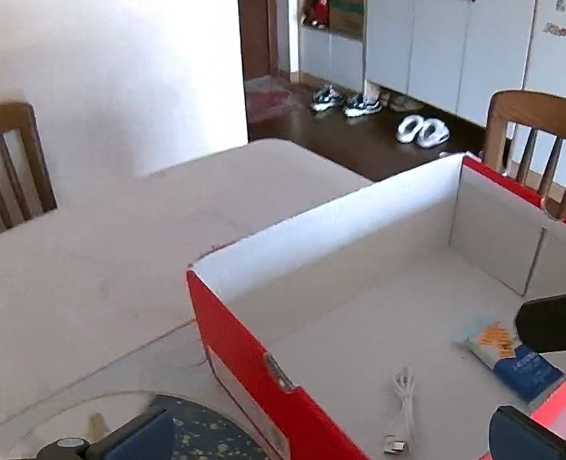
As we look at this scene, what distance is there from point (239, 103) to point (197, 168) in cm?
82.8

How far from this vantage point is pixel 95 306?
1.493 ft

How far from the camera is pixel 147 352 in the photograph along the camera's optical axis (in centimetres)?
40.4

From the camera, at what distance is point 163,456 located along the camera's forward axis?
4.76 inches

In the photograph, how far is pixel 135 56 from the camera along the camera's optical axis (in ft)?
3.909

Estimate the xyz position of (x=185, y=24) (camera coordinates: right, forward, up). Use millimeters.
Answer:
(-269, 1224, 553)

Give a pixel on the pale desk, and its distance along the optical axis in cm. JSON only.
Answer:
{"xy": [42, 276], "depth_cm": 49.8}

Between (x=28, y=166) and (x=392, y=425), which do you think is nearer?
(x=392, y=425)

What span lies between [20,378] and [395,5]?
2.450 meters

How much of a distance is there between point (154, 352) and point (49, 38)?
0.970 metres

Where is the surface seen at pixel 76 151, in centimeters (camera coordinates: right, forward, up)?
(-54.6, 121.6, 21.7)

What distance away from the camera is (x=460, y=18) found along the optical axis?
201.0cm

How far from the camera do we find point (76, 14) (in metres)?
1.043

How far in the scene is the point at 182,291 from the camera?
18.36 inches

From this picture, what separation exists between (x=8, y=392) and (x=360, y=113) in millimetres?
2537

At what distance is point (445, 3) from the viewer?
2.045 m

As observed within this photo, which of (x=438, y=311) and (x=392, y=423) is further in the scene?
(x=438, y=311)

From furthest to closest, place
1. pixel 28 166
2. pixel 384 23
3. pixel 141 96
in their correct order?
pixel 384 23 > pixel 141 96 > pixel 28 166
